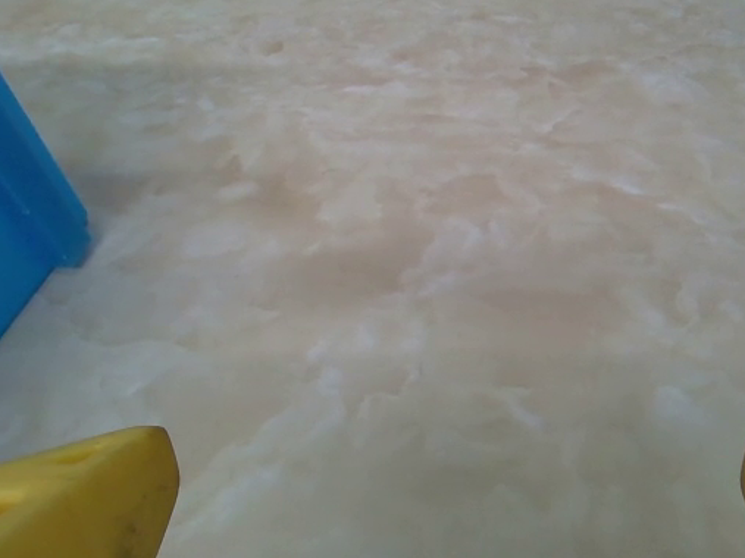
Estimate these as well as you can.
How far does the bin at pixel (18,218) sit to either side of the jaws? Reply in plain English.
Something like 157 millimetres left.

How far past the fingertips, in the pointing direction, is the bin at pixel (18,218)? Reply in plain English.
Roughly 118 millimetres.

